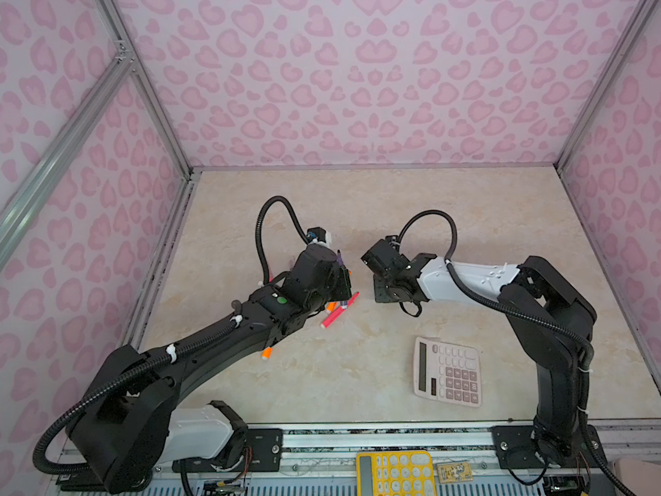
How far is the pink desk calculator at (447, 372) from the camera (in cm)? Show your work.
Edges: (442, 400), (452, 343)
True size ≈ 11.6 cm
Apparent size = √((452 − 442)² + (400 − 343)²) = 58 px
Focal length ≈ 390 px
Depth = focal length × true size / apparent size = 390 × 11.6 / 58 = 78.0 cm
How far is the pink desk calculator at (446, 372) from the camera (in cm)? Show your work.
Edges: (413, 366), (480, 378)
True size ≈ 14.7 cm
Apparent size = √((480 − 413)² + (378 − 366)²) = 68 px
Depth = focal length × true size / apparent size = 390 × 14.7 / 68 = 84.3 cm
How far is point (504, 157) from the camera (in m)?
1.248
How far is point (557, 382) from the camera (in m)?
0.563
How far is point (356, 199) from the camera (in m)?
1.164
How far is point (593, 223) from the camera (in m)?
1.126
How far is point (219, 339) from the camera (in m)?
0.509
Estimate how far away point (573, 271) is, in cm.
100.0
